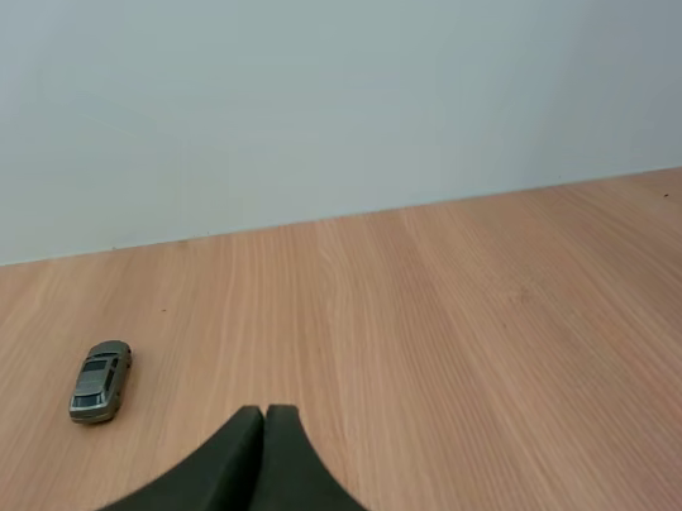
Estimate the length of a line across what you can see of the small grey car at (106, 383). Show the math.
Real size ≈ 2.7 cm
Opposite edges: (79, 376), (123, 388)
Size in pixels = √((123 − 79)² + (388 − 376)²) = 46 px
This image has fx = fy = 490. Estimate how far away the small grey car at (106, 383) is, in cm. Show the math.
Distance = focal length × real size ÷ size in pixels = 490 × 2.7 ÷ 46 = 28.8 cm
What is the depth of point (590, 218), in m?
0.43
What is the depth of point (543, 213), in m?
0.45
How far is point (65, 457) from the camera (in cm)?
27.8
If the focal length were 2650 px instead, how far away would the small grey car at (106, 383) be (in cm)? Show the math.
Distance = focal length × real size ÷ size in pixels = 2650 × 2.7 ÷ 46 = 155.5 cm
